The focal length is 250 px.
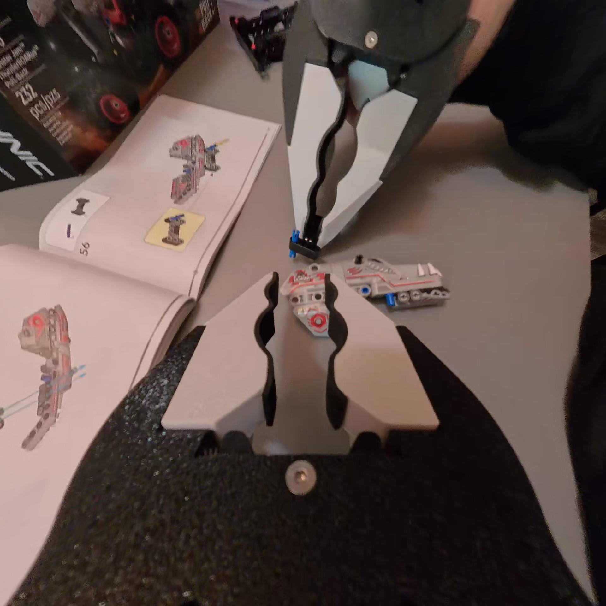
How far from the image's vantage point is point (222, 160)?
9.17 inches

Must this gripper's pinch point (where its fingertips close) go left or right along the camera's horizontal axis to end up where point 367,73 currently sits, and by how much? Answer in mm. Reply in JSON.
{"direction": "right", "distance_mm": 38}

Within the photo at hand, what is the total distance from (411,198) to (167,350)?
236 millimetres

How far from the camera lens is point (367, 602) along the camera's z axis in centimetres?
3.7

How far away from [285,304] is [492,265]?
0.567 feet

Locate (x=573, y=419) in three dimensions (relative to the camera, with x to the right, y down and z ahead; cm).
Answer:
(17.6, 7.6, 16.6)

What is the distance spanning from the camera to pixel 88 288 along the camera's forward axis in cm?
16.6

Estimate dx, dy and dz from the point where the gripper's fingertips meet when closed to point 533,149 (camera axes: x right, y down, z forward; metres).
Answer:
(0.197, -0.117, 0.065)

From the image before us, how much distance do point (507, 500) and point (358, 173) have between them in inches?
6.19

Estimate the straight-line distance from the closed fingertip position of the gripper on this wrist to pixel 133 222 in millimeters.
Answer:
148

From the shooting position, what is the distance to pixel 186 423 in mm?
64

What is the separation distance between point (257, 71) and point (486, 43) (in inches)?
9.02

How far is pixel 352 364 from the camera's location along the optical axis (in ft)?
0.261

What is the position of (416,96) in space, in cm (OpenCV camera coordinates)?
(5.9, -10.7, 13.1)

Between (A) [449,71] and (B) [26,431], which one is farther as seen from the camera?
(B) [26,431]

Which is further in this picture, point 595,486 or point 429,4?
point 595,486

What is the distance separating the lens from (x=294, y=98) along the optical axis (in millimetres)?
149

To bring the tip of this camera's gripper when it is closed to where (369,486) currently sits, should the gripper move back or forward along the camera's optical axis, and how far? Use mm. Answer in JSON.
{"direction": "back", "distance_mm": 104}

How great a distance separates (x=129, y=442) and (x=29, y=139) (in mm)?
254

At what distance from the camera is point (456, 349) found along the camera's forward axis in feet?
0.602

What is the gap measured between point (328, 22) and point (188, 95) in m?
0.200

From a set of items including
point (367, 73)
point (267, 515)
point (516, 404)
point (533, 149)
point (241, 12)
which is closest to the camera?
point (267, 515)

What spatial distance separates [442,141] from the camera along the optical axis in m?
0.255

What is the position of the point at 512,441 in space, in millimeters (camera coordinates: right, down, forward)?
(135, 90, 164)

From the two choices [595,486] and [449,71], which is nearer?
[449,71]

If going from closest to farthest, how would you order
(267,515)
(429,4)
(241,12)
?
(267,515)
(429,4)
(241,12)

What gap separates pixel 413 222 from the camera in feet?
0.720
